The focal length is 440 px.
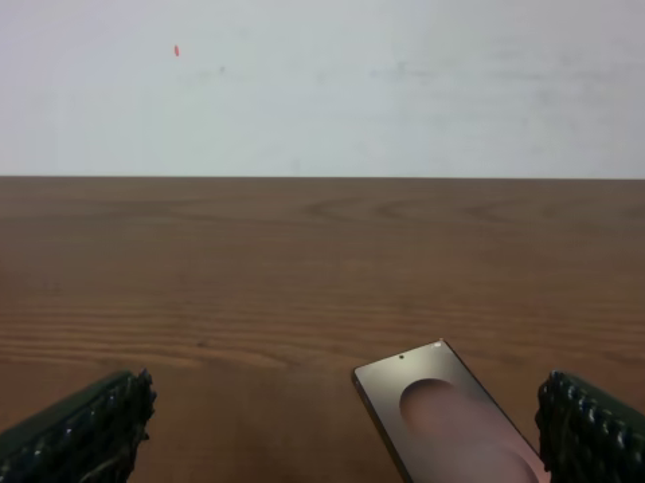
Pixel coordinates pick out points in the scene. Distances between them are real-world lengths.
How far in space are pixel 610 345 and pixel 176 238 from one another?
41.9 centimetres

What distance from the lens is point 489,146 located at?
58.8 cm

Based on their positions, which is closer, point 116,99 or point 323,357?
point 323,357

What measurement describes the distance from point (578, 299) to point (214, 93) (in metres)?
0.477

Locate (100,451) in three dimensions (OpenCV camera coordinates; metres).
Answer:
(-0.043, 0.041, 0.086)

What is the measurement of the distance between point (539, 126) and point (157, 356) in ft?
1.767

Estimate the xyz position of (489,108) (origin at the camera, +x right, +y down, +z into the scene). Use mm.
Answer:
(221, -176, 562)

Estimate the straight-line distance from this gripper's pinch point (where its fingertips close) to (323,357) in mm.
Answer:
236

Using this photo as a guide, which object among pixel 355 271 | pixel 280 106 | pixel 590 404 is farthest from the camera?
pixel 280 106

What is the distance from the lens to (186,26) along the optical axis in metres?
0.525

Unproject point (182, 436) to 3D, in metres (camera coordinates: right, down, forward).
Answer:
(-0.086, 0.120, 0.272)

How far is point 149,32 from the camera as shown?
0.530m

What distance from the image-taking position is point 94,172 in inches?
24.61

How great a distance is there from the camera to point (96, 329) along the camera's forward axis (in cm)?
35.7

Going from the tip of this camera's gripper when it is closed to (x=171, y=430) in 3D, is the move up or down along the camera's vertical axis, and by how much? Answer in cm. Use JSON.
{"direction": "down", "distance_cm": 8.4}

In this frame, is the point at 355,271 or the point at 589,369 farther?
the point at 355,271

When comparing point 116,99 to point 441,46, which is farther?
point 116,99

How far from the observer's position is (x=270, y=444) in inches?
10.48

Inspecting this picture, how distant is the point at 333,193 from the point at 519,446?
38.1 cm

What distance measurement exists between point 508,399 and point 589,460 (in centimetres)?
23.1

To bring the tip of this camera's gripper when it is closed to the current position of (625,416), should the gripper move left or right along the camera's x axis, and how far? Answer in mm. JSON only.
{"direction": "right", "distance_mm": 48}

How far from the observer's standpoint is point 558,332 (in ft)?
1.118

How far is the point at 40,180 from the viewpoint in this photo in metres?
0.615

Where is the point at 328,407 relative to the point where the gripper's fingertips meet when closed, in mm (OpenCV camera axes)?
(0, 76, 193)

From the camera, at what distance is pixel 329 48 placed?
53.1 centimetres

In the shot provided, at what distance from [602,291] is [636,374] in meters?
0.101

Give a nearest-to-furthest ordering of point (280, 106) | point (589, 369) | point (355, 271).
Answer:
point (589, 369) → point (355, 271) → point (280, 106)
